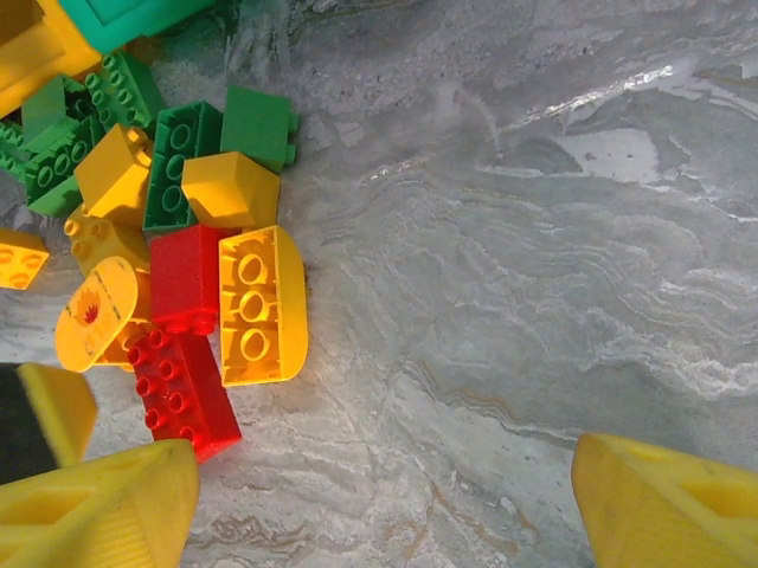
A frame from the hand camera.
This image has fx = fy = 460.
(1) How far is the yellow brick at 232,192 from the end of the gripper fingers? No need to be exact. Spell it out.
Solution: fifteen centimetres
